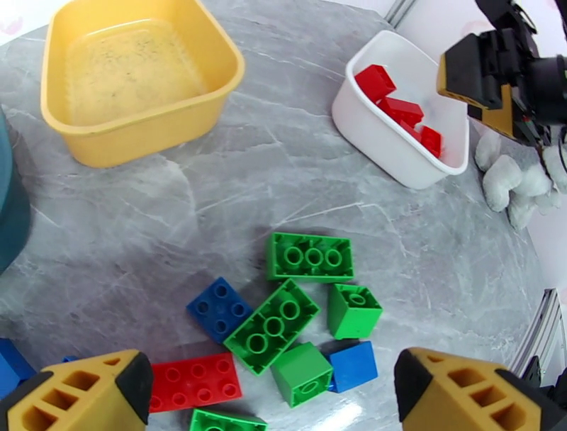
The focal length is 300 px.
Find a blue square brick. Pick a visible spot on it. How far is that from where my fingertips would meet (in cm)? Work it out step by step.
Where the fingertips would meet: pixel (282, 368), depth ≈ 9.0 cm
Blue square brick: pixel (219, 308), depth ≈ 18.1 cm
Forward = object depth − fingertip depth = 18.1 − 9.0 = 9.1 cm
Right of the fingertips ≈ -3.8 cm
Down from the fingertips ≈ 0.6 cm
Total distance = √(forward² + right² + down²) = √(9.1² + (-3.8)² + 0.6²) = 9.9 cm
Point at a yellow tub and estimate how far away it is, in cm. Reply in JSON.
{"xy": [140, 75], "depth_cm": 25.1}
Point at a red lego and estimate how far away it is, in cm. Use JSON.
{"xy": [205, 381], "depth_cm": 15.9}
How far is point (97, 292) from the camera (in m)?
0.17
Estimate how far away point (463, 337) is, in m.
0.26
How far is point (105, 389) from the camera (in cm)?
6.1
